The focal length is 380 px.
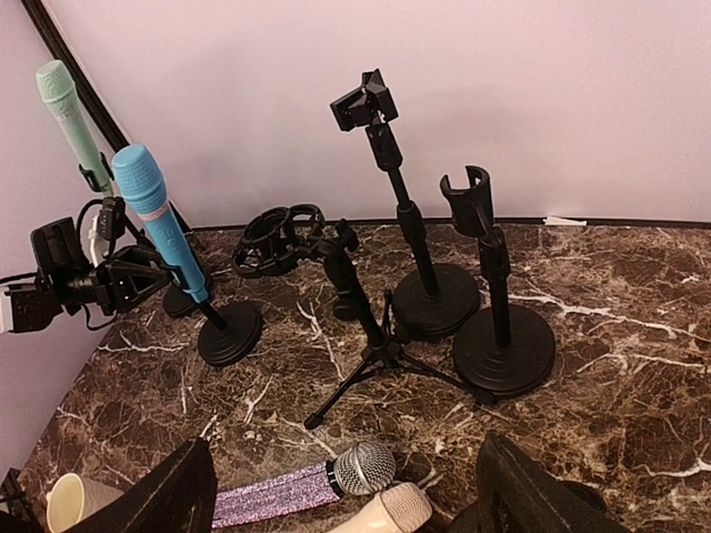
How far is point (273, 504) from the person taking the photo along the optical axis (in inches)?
12.31

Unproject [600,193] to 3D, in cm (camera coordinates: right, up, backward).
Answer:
(35.4, 10.2, -44.0)

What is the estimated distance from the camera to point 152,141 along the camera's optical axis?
0.72m

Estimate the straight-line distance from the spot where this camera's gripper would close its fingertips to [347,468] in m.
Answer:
0.25

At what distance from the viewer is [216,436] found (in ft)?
1.42

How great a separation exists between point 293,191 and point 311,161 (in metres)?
0.09

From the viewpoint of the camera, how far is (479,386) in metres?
0.35

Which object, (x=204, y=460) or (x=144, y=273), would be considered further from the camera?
(x=144, y=273)

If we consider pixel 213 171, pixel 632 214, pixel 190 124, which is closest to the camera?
pixel 632 214

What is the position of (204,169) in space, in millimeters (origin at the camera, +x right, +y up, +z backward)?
(-287, 201, -727)

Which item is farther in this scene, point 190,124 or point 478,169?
point 190,124

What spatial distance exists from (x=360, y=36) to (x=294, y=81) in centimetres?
12.7

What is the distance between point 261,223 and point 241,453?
27.0cm

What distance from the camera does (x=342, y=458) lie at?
0.32 m

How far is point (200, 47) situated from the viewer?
1.653ft

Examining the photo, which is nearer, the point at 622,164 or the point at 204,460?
the point at 204,460

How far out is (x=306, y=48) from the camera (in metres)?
0.46

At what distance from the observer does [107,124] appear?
70.5 centimetres

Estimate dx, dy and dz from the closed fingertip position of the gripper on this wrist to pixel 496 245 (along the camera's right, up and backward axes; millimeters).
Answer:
(114, 68, -179)

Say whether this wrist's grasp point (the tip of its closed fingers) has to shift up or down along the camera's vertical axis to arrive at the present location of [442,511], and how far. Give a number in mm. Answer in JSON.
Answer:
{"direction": "down", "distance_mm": 168}

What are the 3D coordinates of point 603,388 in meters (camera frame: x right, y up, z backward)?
(0.255, -0.119, -0.303)

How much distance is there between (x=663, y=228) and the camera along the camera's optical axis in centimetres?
39.0

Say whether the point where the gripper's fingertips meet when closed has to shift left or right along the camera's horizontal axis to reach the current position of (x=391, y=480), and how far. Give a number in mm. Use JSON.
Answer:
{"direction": "right", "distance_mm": 44}

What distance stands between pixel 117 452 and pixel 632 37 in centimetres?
86.9

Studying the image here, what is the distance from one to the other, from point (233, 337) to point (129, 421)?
0.23 meters

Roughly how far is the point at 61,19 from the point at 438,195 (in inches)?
33.23

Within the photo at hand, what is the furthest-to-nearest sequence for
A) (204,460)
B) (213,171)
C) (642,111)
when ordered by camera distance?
(213,171) → (642,111) → (204,460)
